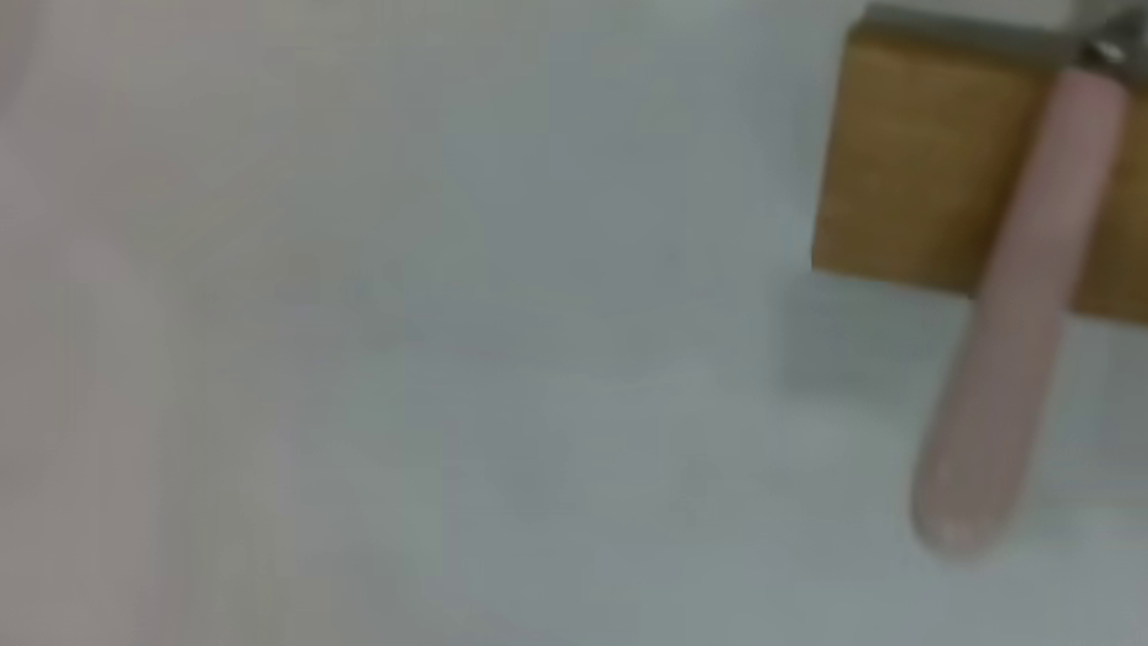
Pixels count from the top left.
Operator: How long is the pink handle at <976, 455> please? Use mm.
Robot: 67 mm end to end.
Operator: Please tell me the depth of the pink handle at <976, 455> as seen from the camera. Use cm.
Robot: That's 19.0 cm.
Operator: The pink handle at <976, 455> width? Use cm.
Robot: I'd say 1.2 cm.
